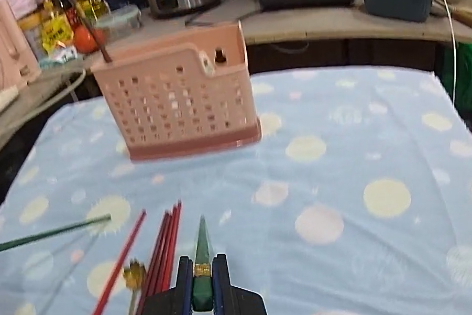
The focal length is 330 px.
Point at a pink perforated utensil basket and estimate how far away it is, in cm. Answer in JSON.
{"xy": [176, 94], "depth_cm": 37.4}
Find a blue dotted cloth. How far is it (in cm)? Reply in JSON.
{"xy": [369, 219], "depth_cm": 28.5}
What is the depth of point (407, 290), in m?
0.222
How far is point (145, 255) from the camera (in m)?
0.325
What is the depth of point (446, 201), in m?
0.269
